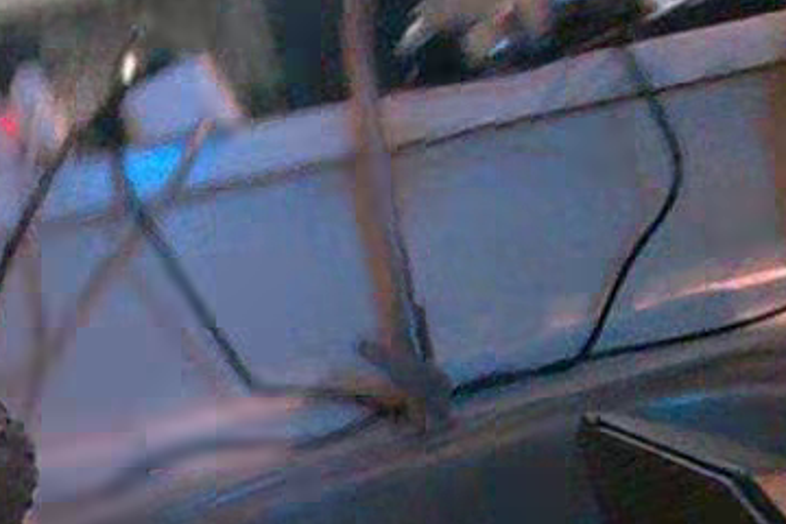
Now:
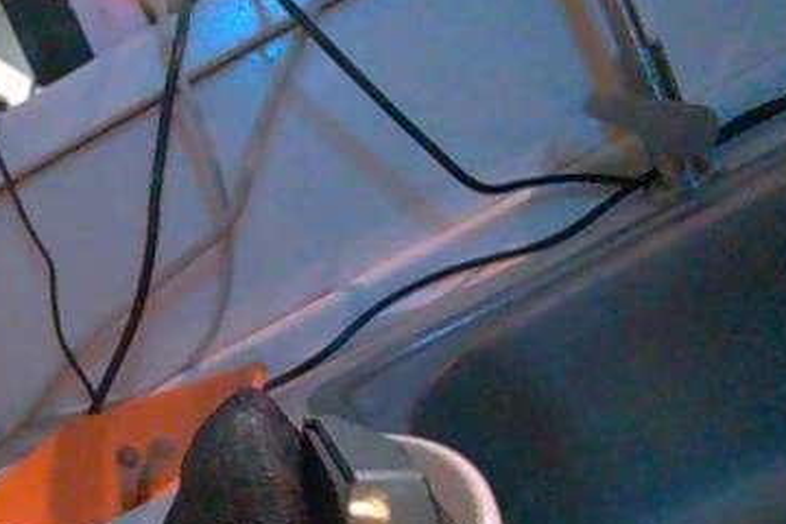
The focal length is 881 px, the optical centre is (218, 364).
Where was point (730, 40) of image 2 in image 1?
[486, 315]
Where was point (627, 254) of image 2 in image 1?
[360, 472]
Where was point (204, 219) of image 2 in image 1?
[22, 347]
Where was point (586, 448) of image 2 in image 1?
out of view
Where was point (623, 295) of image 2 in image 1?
[349, 505]
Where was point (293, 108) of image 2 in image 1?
[123, 275]
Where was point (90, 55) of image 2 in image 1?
out of view
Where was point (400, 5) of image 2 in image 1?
[232, 217]
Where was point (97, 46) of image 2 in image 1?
out of view
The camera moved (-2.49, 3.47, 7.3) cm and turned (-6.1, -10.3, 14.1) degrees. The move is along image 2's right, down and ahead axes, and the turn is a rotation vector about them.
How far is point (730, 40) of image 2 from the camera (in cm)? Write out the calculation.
Match in image 1: (486, 315)
Lens distortion: too large to triangulate
Estimated depth: about 54.7 cm
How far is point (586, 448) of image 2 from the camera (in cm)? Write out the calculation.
Match in image 1: out of view, so can't triangulate
Estimated depth: about 48.6 cm
